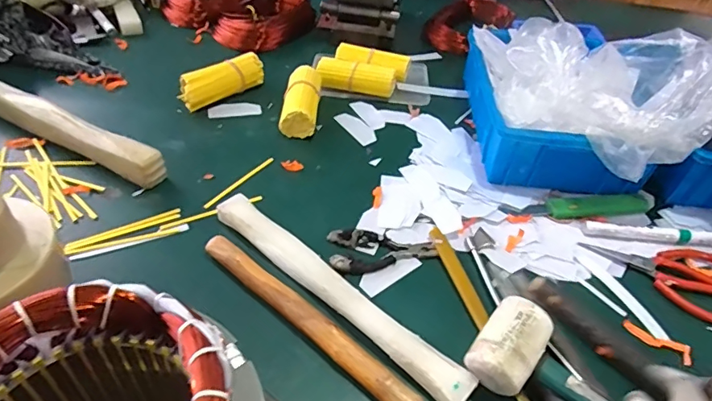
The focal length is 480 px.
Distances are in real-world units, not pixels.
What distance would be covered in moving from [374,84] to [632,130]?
0.35 meters

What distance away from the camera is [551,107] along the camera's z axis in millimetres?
516

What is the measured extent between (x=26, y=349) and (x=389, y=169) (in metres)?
0.43

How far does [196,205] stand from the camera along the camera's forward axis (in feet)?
1.71

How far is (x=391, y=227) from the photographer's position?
0.52 m

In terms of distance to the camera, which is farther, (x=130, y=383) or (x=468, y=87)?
(x=468, y=87)

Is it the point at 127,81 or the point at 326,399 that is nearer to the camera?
the point at 326,399

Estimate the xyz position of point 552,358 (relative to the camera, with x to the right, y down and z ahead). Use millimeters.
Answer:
(159, 128, 385)

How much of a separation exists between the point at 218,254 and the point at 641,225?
458 mm

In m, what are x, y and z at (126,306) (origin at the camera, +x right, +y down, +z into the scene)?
(-0.117, 0.054, 0.244)

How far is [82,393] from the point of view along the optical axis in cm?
26.2

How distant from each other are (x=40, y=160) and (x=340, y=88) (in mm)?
389

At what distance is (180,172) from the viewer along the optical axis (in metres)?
0.55

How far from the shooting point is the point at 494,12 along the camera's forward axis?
2.873ft

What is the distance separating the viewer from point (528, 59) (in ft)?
1.74

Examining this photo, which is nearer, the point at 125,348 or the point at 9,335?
the point at 9,335

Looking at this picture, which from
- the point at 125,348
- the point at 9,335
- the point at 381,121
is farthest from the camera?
the point at 381,121

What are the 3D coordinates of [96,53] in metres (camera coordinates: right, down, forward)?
(-0.397, -0.225, 0.730)

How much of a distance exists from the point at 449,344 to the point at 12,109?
0.56m

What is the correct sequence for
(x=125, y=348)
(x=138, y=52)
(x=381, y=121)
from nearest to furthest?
(x=125, y=348) → (x=381, y=121) → (x=138, y=52)

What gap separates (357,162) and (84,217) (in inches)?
12.08

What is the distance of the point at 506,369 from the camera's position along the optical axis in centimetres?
36.4

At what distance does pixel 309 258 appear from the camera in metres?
0.45
